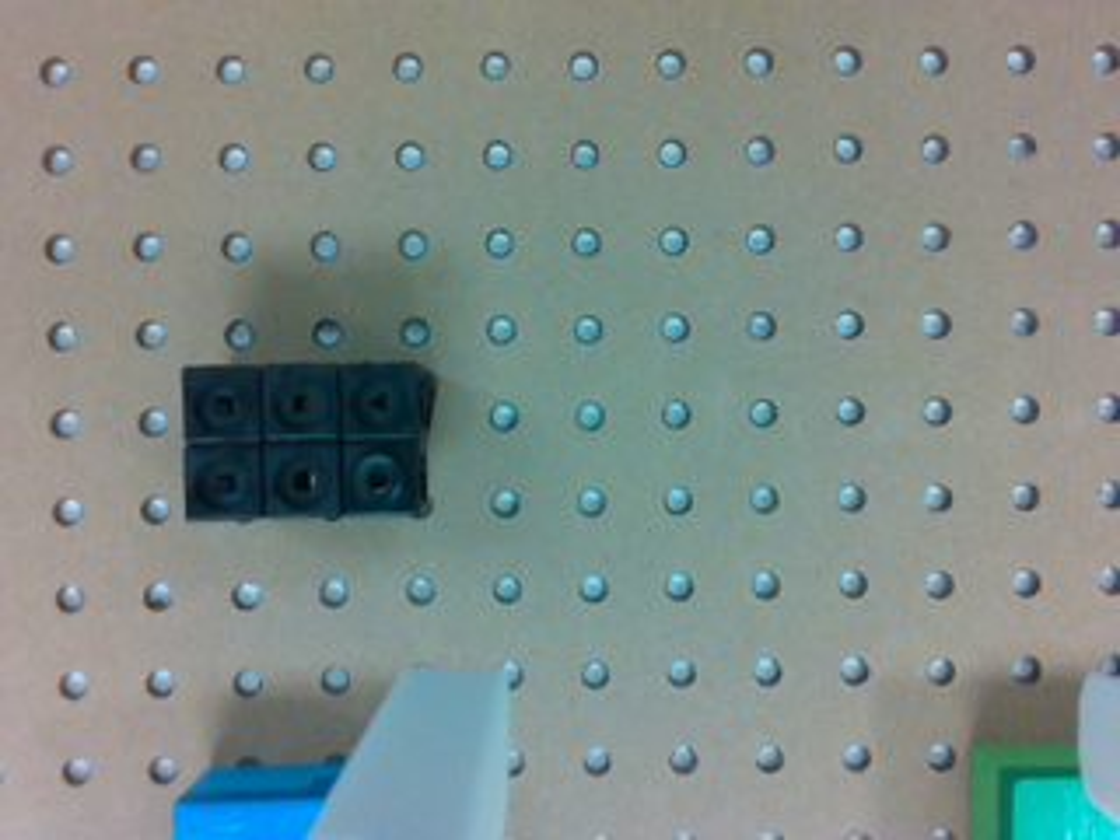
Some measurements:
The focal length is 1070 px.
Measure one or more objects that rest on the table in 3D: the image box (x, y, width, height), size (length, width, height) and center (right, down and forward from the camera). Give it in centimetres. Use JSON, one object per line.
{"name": "black plastic block", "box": [343, 364, 91, 77], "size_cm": [2.2, 1.9, 3.9], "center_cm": [-4.5, -0.5, 29.5]}

